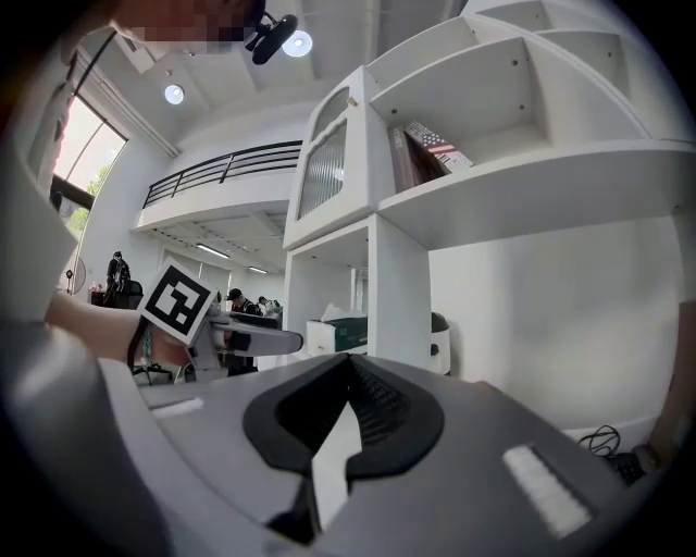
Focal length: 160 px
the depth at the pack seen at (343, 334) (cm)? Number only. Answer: 28.5
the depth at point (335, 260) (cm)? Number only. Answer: 45.4
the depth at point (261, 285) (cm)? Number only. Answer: 585.1
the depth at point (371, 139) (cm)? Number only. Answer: 25.2
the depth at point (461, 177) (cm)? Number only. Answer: 14.7
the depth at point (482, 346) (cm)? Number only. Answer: 75.8
